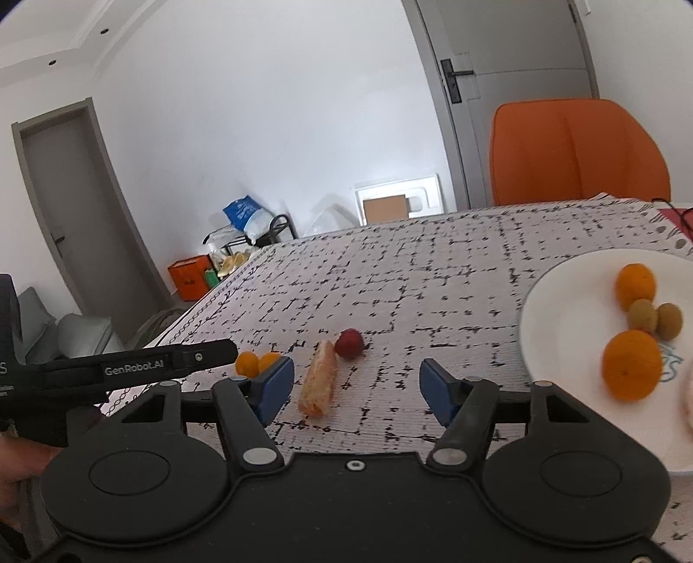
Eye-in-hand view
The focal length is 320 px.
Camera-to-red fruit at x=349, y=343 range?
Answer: ~0.8 feet.
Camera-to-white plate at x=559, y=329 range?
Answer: ~0.6 feet.
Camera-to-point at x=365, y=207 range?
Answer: ~5.7 feet.
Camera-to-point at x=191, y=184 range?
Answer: ~6.8 feet.
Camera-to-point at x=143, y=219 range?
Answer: ~7.5 feet.
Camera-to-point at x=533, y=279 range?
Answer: ~0.9 feet.
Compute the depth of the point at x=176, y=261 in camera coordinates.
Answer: ~8.2 feet.
